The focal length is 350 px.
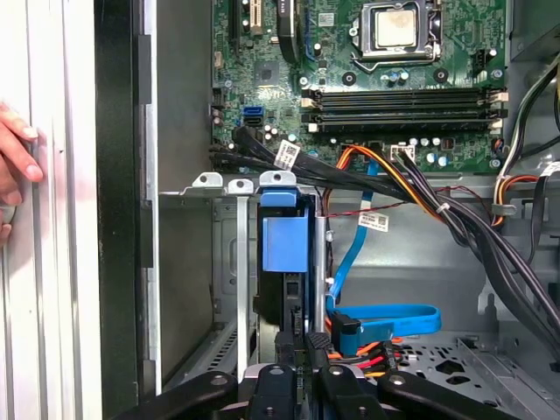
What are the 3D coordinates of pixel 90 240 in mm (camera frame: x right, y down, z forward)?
(-192, 26, 353)

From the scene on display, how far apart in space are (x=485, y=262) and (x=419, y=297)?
0.12 meters

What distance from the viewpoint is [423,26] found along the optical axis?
283mm

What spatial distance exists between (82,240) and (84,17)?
22.5cm

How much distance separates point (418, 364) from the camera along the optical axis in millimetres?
269

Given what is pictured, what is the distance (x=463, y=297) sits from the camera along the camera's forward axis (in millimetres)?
309

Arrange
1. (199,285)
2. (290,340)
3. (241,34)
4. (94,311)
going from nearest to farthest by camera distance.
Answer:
(290,340) < (199,285) < (241,34) < (94,311)

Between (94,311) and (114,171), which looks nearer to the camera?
(114,171)

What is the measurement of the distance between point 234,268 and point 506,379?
0.23 meters

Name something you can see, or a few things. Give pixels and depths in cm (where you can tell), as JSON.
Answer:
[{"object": "disk", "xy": [284, 263], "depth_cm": 16.7}, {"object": "blue flat cable", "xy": [385, 318]}]

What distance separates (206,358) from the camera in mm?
245

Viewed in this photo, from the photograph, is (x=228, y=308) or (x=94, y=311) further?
(x=94, y=311)

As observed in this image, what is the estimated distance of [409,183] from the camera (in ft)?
0.79

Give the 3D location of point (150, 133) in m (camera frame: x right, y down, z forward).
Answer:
(-0.060, -0.038, 0.162)

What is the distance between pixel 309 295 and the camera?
17.7 cm

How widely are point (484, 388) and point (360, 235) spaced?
0.433ft

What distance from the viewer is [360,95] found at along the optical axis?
0.948 ft

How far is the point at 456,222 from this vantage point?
0.772 ft
